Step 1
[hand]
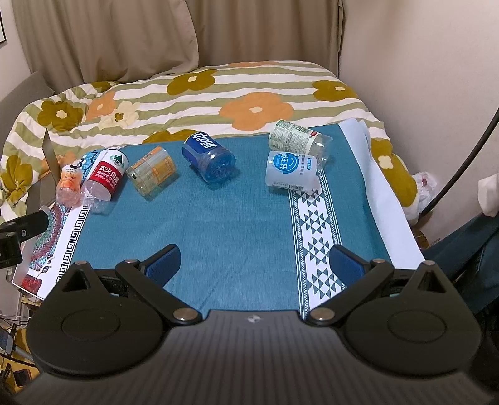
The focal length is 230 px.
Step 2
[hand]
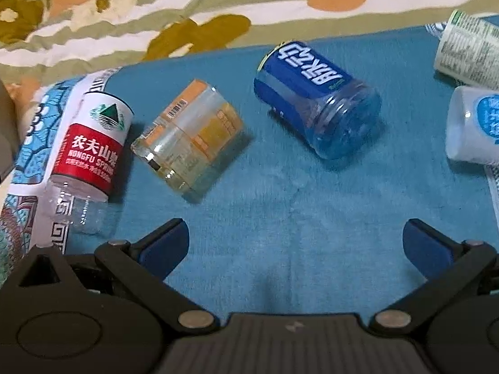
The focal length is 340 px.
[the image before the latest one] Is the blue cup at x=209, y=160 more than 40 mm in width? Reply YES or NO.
YES
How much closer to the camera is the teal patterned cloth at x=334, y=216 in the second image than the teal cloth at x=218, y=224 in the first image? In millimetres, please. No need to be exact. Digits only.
104
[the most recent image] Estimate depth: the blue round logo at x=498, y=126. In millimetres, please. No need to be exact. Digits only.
201
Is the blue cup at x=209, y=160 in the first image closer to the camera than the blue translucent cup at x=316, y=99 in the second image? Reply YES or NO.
NO
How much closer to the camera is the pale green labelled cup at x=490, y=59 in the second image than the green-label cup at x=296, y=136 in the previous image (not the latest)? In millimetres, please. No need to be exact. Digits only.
150
